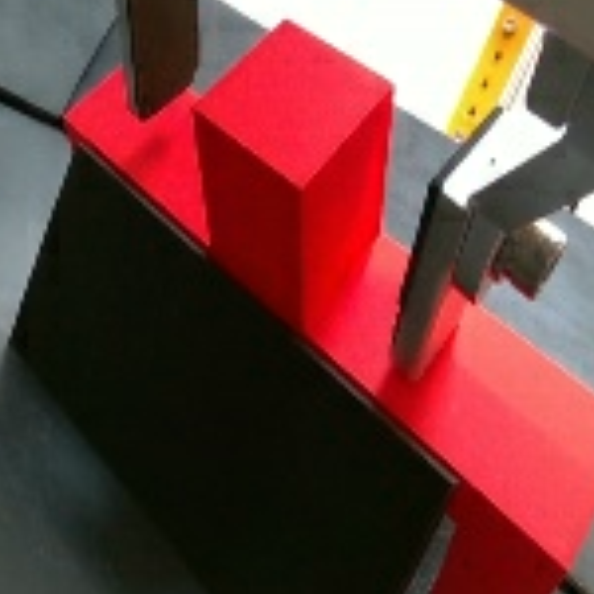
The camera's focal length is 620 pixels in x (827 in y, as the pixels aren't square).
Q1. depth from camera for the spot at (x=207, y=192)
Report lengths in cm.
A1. 13.8 cm

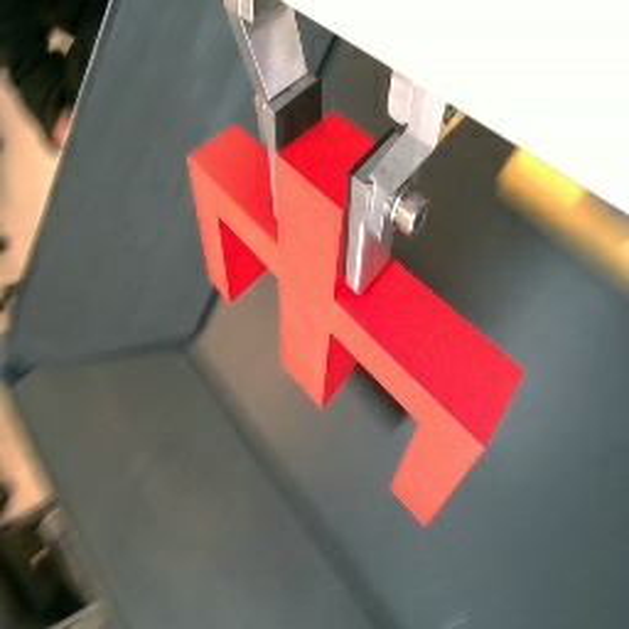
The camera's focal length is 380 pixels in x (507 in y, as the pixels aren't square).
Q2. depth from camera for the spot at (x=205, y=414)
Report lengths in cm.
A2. 49.7 cm

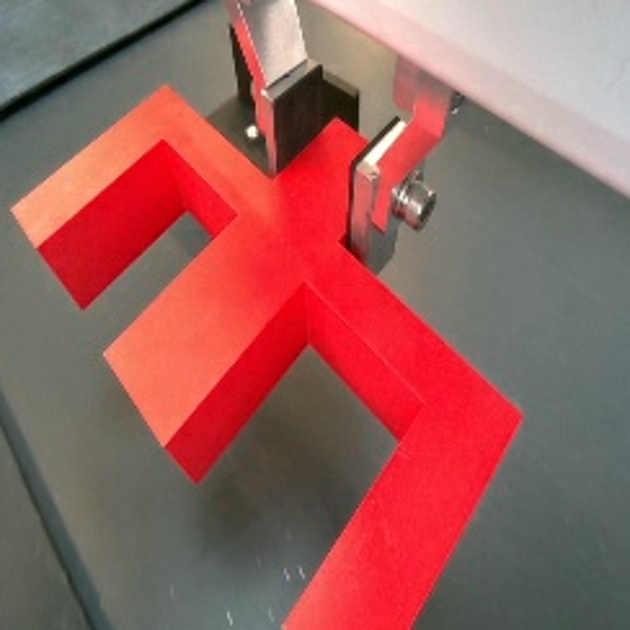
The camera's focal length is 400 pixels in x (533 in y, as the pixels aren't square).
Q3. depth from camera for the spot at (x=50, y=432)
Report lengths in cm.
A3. 20.3 cm

